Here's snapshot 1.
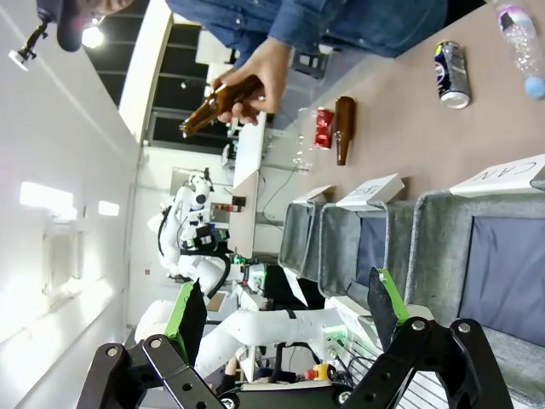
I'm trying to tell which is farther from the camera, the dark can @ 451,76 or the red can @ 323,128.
Of the dark can @ 451,76 and the red can @ 323,128, the one farther from the camera is the red can.
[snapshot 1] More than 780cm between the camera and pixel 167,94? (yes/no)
no
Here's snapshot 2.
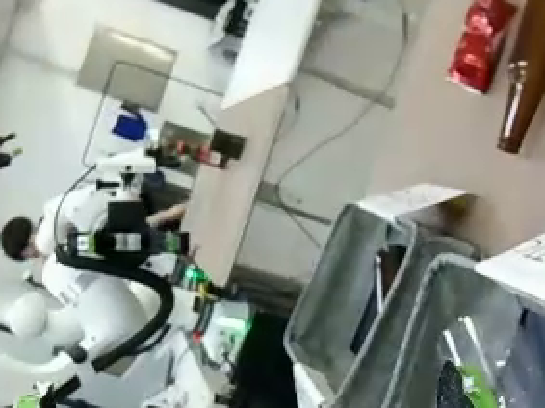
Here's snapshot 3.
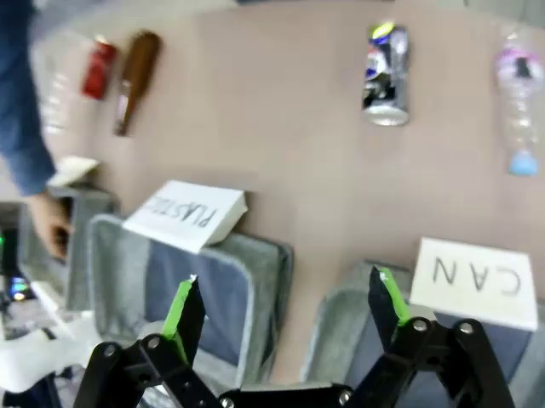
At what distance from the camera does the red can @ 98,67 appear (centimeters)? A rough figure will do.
The distance from the camera to the red can @ 98,67 is 44cm.
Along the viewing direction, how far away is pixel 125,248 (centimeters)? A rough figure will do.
From the lens, pixel 125,248 is about 39cm away.
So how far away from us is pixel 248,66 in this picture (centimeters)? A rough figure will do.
The estimated depth of pixel 248,66 from the camera is 35cm.
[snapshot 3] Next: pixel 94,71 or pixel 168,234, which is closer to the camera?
Of pixel 94,71 and pixel 168,234, the one in front from the camera's view is pixel 168,234.
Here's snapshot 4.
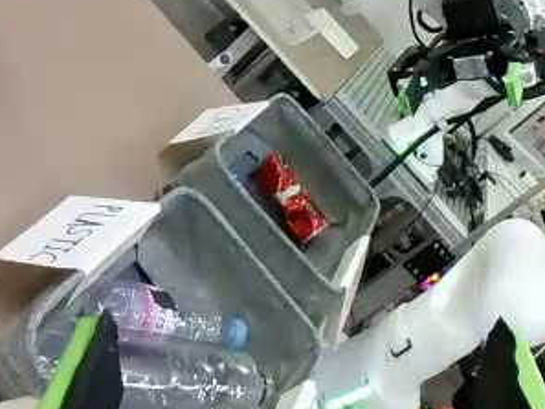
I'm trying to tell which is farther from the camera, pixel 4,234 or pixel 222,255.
Of the pair pixel 4,234 and pixel 222,255, the one farther out is pixel 222,255.
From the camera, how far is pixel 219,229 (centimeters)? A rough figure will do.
From the viewpoint of this photo, pixel 219,229 is 68cm away.
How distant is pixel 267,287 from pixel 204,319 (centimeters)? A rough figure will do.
Pixel 204,319 and pixel 267,287 sit about 7cm from each other.
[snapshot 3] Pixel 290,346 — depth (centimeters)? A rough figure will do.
The camera sees pixel 290,346 at a depth of 34cm.
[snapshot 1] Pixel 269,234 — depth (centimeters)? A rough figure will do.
Measured from the camera, pixel 269,234 is 228cm away.
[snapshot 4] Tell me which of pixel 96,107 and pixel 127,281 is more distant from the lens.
Between pixel 127,281 and pixel 96,107, the one that lies farther from the camera is pixel 96,107.
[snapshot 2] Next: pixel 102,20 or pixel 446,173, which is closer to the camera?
Pixel 102,20 and pixel 446,173 differ in depth, and the closer of them is pixel 446,173.
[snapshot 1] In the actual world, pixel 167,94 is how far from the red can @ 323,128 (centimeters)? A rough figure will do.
Straight-line distance, pixel 167,94 to the red can @ 323,128: 520cm.
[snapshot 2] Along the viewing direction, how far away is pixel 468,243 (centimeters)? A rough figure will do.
Pixel 468,243 has a depth from the camera of 64cm.
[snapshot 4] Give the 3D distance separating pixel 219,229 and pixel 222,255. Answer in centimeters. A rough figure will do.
A straight line from pixel 219,229 to pixel 222,255 would be 3cm long.
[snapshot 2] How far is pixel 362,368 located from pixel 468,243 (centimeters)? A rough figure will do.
The real-world distance between pixel 362,368 and pixel 468,243 is approximately 15cm.
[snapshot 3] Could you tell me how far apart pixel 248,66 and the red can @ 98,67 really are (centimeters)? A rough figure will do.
The distance of pixel 248,66 from the red can @ 98,67 is about 29cm.
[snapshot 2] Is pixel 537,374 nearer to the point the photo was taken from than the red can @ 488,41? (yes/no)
yes
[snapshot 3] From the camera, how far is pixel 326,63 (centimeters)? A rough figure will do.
The range from the camera to pixel 326,63 is 31cm.
